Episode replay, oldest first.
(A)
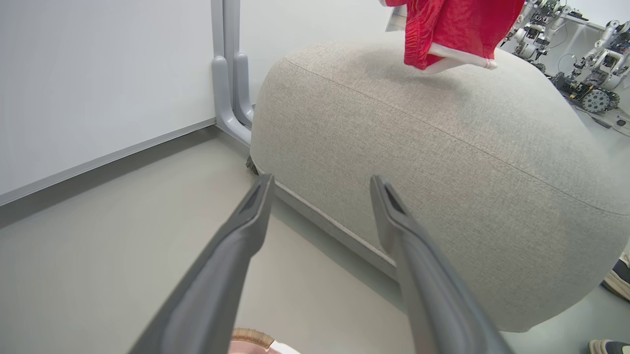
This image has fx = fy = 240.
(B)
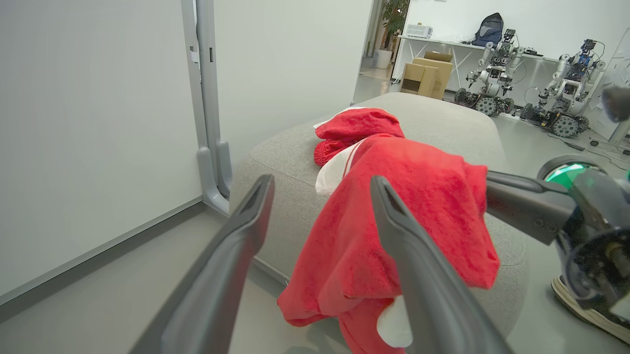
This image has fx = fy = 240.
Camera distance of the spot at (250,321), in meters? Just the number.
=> 0.508
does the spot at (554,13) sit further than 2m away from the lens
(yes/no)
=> yes
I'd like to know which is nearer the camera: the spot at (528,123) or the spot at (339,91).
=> spot at (339,91)
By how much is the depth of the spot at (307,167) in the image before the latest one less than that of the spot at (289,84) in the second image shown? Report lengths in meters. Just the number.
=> 0.522
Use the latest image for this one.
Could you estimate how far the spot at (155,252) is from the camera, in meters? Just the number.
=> 0.628
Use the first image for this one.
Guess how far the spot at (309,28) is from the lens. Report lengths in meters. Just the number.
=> 0.765
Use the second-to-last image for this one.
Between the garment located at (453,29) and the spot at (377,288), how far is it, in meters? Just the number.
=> 0.437
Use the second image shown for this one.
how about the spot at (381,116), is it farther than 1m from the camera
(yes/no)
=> no
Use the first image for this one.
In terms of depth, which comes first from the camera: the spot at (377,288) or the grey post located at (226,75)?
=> spot at (377,288)
